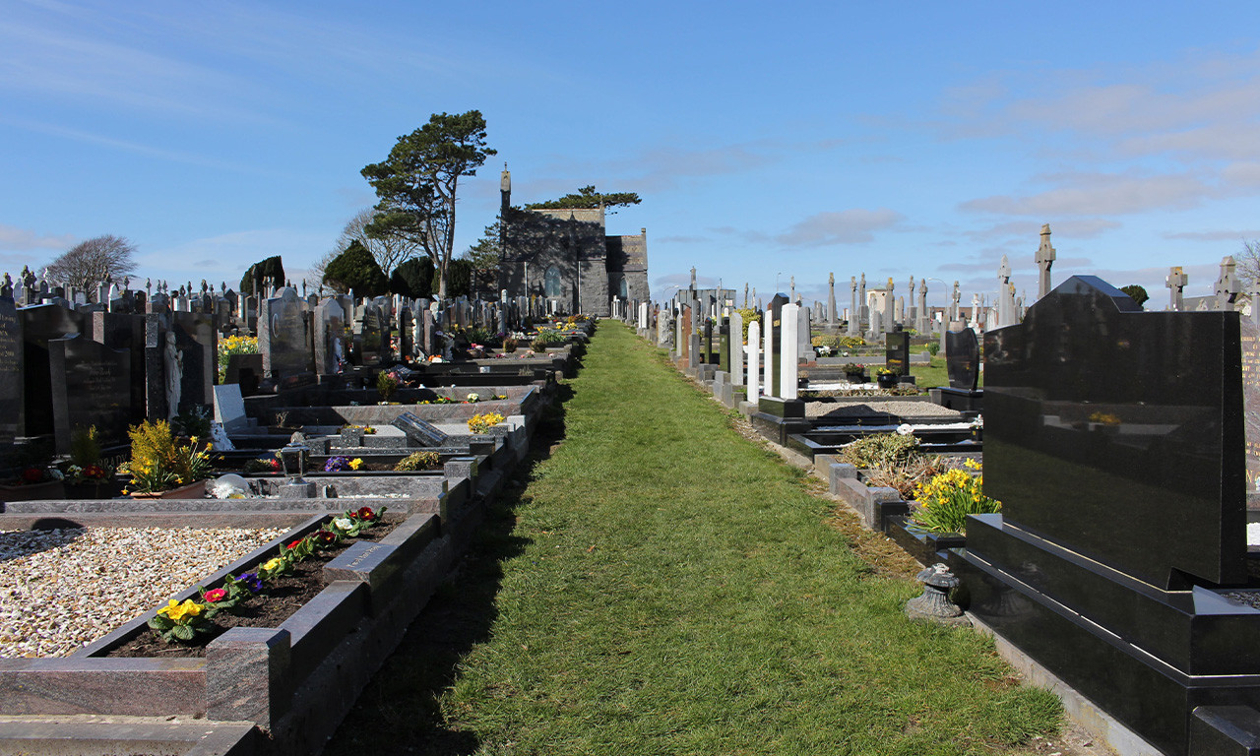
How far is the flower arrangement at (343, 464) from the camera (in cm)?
754.7
